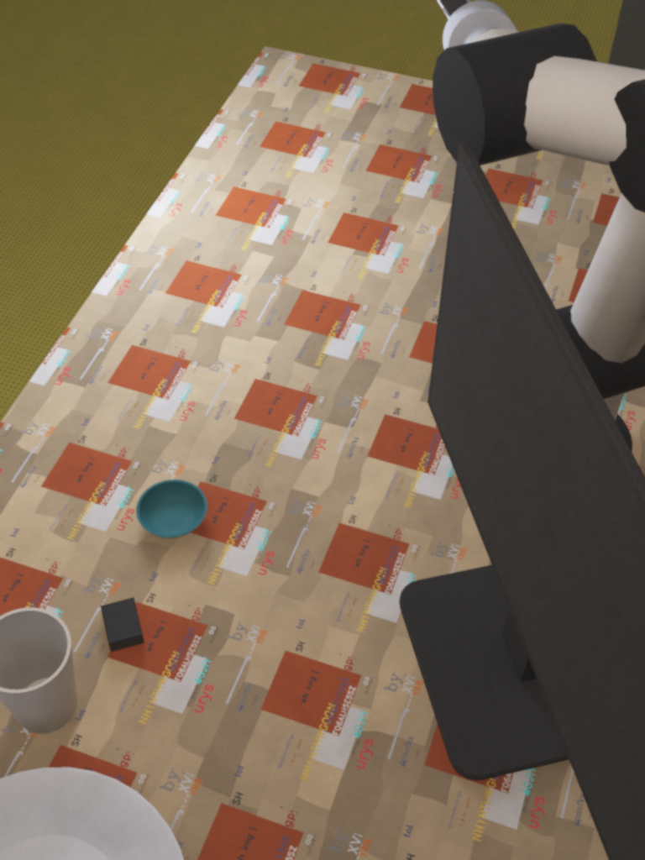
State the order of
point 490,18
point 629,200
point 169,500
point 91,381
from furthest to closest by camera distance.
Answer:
1. point 91,381
2. point 169,500
3. point 490,18
4. point 629,200

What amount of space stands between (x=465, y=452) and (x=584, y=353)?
0.152m

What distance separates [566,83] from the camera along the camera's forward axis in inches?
36.37

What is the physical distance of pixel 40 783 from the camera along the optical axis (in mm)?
1019

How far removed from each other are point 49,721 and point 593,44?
2668 millimetres

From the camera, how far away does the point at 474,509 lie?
1108mm

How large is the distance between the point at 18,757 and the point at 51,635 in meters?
0.122

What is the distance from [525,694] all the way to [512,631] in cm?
6.3

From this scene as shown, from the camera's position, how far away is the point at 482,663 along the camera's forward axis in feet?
3.642

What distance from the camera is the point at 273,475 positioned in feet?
4.162

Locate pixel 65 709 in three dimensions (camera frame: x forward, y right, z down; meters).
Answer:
(1.053, -0.243, 0.264)

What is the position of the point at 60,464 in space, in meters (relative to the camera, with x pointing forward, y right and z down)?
(1.277, -0.300, 0.040)

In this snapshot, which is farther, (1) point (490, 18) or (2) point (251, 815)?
(1) point (490, 18)

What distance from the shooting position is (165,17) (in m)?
3.187

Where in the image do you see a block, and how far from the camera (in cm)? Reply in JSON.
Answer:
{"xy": [122, 624], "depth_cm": 112.6}

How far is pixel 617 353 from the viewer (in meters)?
1.091

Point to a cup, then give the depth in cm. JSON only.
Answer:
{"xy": [32, 663], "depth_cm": 108.2}

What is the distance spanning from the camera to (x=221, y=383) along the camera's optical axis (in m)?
1.357

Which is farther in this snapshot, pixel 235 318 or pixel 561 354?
pixel 235 318
